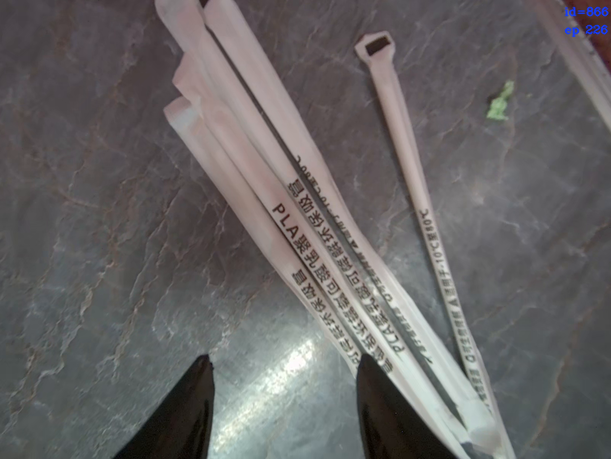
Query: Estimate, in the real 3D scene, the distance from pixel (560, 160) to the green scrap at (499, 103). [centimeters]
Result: 4.0
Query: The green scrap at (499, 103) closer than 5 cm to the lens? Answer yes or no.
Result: No.
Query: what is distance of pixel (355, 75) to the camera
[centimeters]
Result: 11.2
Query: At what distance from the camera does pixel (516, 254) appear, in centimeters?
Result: 13.4
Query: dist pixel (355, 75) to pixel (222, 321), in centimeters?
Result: 12.0
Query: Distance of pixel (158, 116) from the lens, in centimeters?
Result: 10.4
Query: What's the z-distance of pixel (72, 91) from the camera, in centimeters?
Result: 9.8
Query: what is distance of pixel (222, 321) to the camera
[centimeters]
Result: 12.1
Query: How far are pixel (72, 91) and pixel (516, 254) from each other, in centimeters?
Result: 21.2
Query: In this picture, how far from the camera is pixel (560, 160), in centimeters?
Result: 12.9
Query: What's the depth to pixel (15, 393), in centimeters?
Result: 11.3
